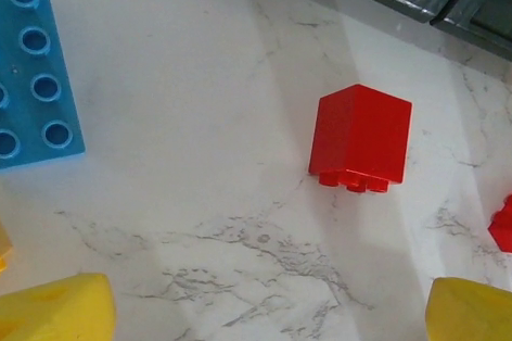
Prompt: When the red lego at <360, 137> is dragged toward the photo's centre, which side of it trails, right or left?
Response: Right.

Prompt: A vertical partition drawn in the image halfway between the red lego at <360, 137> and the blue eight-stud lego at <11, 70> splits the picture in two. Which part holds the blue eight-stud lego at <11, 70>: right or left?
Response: Left.

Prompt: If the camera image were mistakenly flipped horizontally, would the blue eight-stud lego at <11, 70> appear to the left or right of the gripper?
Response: Right.

